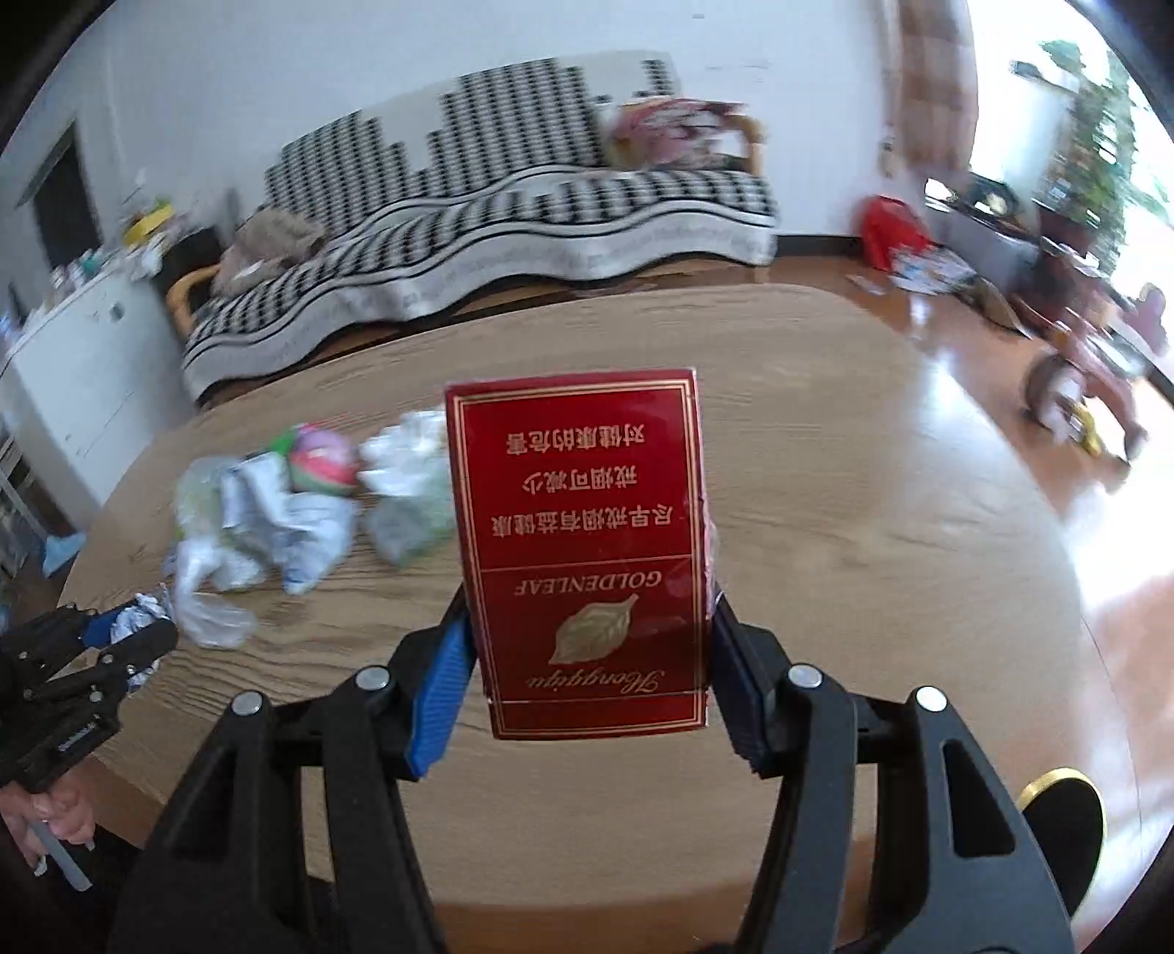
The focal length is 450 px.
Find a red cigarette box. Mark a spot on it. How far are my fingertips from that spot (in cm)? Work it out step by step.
Where the fingertips would meet: at (593, 606), depth ≈ 12.9 cm
Red cigarette box: at (577, 475), depth ≈ 9.5 cm
Forward = object depth - fingertip depth = 9.5 - 12.9 = -3.4 cm
Right of the fingertips ≈ -0.4 cm
Down from the fingertips ≈ -3.8 cm
Distance = √(forward² + right² + down²) = √((-3.4)² + (-0.4)² + (-3.8)²) = 5.1 cm
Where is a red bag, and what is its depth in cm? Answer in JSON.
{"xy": [890, 227], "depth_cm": 146.8}
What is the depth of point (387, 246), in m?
0.877
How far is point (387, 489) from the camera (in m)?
0.264
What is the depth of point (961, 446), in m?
0.267
